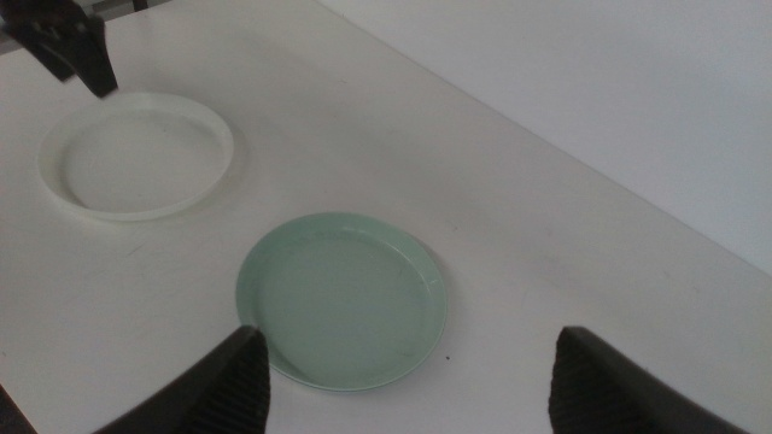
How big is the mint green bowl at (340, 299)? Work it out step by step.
True size ≈ 18.7 cm
Edge pixels: (237, 301), (446, 301)
Apparent size = 446 − 237 = 209 px
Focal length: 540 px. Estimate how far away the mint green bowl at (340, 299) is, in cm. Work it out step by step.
Depth = focal length × true size / apparent size = 540 × 18.7 / 209 = 48.3 cm
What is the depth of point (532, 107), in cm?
69.1
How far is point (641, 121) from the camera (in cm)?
60.6
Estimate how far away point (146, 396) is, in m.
0.428
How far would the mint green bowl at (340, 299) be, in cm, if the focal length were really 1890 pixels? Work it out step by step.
Depth = focal length × true size / apparent size = 1890 × 18.7 / 209 = 169.1 cm
